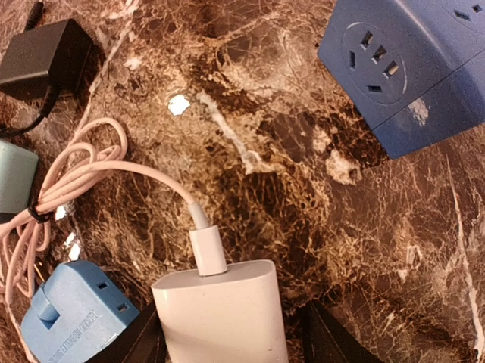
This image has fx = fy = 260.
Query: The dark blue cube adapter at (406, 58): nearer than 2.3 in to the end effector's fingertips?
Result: No
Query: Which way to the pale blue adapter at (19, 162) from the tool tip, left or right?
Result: Easy: left.
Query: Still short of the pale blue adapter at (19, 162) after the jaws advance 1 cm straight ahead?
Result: Yes
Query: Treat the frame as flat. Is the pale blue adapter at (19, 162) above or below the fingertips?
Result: The pale blue adapter at (19, 162) appears above the fingertips in the frame.
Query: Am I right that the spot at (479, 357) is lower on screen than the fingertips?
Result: Yes.
